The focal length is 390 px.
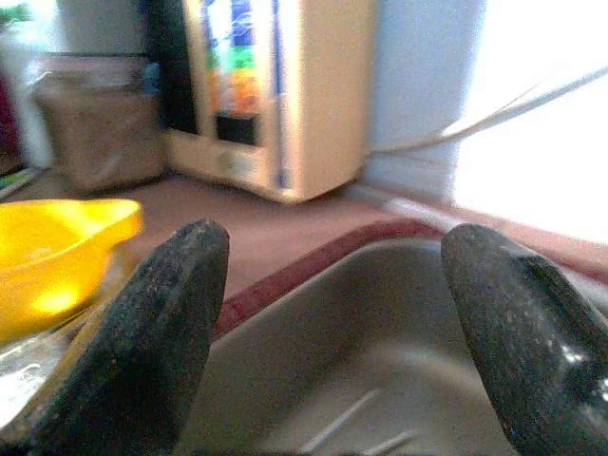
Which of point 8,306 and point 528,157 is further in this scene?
point 528,157

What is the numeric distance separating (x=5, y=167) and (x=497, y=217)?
61.5 centimetres

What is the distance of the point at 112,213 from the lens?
25.9 cm

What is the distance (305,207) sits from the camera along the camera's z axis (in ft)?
1.314

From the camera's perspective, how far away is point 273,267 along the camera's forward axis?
296 millimetres

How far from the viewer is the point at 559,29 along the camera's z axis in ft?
1.062

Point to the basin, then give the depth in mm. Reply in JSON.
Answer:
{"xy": [379, 371], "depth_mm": 376}

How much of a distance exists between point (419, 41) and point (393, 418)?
0.378m

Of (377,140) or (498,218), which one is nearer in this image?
(498,218)

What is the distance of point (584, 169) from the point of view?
0.339 meters

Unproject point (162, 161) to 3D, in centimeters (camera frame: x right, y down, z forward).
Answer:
(-16.9, -7.3, 46.5)

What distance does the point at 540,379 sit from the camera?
62 millimetres

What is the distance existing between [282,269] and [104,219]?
131mm

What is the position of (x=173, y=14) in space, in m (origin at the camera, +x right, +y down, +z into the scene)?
(-0.131, -0.212, 0.389)

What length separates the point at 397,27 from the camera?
0.414m

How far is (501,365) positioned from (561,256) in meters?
0.299

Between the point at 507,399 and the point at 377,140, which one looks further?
the point at 377,140

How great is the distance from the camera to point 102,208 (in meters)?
0.262
